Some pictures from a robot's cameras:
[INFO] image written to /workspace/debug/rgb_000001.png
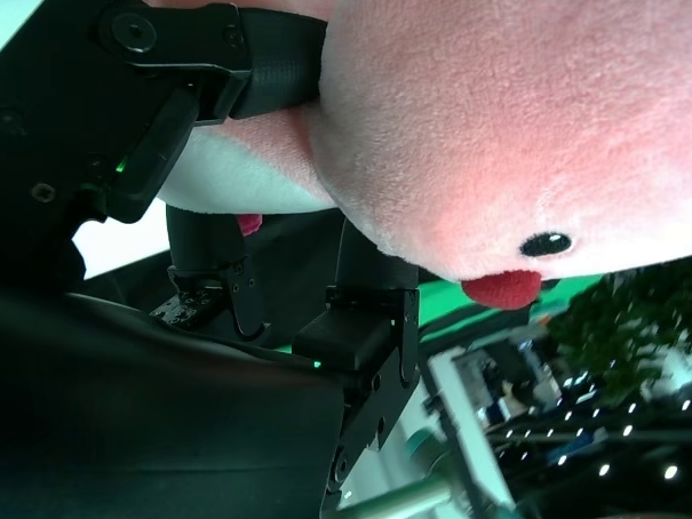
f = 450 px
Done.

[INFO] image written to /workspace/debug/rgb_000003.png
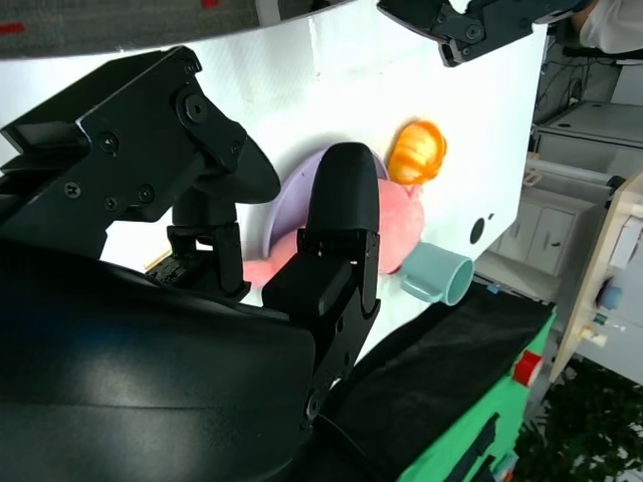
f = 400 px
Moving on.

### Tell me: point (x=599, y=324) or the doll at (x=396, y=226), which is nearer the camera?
doll at (x=396, y=226)

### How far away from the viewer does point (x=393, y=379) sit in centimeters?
94

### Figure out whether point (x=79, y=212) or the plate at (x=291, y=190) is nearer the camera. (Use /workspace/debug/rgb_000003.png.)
point (x=79, y=212)

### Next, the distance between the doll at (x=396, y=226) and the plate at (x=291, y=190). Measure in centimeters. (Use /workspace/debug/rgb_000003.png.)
11

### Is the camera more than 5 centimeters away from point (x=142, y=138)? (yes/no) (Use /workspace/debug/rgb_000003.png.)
yes

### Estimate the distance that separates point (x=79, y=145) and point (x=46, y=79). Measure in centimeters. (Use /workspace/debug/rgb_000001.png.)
1

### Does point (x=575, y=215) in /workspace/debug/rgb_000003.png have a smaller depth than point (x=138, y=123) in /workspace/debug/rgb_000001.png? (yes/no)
no

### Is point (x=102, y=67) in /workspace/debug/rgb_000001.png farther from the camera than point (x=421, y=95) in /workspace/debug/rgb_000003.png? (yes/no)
no

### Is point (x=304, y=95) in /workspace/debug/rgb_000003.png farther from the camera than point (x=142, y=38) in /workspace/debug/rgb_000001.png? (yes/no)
yes

